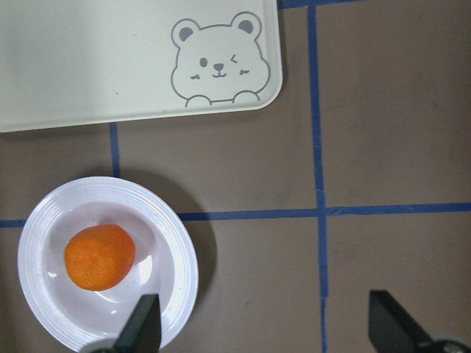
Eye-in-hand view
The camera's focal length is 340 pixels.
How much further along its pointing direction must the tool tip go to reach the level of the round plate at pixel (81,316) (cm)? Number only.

24.9

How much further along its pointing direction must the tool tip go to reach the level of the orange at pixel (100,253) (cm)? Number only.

19.6

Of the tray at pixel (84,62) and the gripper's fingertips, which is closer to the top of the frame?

the tray at pixel (84,62)

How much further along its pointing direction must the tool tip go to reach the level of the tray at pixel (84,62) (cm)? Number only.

26.8

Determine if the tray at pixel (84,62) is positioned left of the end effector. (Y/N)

Y

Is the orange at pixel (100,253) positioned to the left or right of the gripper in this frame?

left

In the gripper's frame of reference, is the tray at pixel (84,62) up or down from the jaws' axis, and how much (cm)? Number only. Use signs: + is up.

16.6

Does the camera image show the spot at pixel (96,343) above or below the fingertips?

below

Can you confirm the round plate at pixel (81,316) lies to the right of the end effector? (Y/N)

N

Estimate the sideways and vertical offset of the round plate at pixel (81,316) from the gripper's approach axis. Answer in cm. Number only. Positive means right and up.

(-20.6, -14.5)

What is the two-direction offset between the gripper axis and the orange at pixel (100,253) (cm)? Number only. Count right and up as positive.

(-15.6, -4.5)

